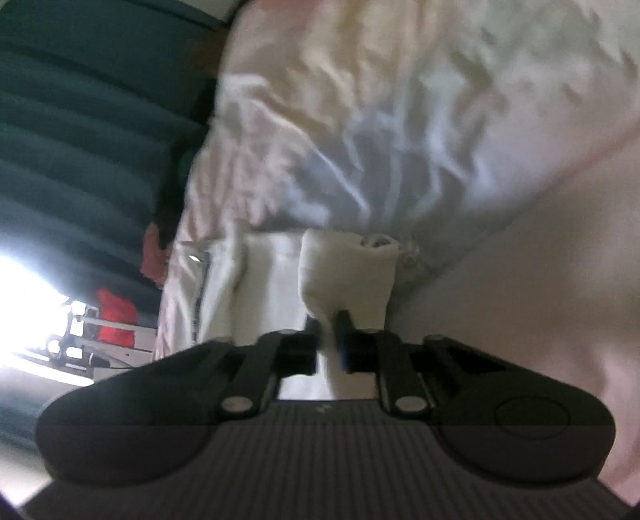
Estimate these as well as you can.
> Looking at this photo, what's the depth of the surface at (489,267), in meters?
0.147 m
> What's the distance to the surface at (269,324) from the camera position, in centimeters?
26.5 cm
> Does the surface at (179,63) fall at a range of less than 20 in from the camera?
no
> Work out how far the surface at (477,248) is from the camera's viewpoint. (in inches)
6.2 in
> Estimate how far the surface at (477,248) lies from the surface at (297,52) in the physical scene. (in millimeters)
417 mm
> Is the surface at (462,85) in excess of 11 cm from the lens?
yes
